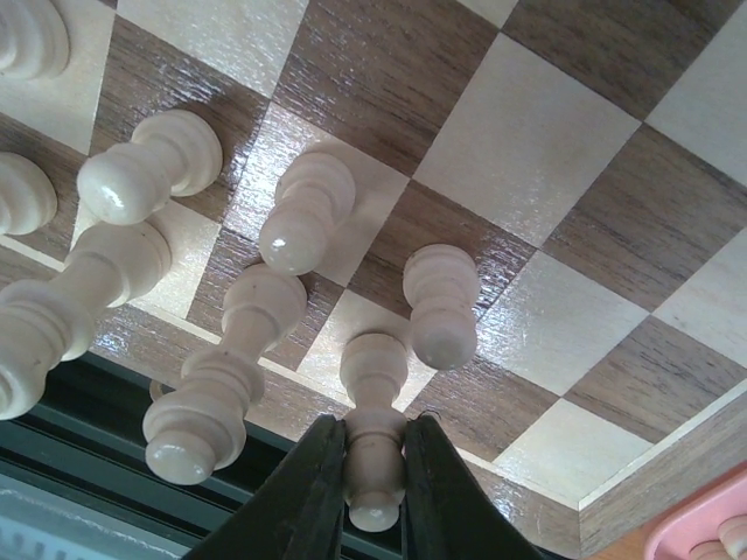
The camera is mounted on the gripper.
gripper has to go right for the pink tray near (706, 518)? Yes.
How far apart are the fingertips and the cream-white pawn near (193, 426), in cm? Roughly 4.2 centimetres.
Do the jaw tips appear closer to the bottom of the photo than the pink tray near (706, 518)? No.
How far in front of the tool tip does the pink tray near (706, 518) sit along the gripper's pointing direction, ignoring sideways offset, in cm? 4.1 centimetres ahead.
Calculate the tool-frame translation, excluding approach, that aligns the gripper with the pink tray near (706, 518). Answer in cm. Go 11.9 centimetres right and 7.7 centimetres down.
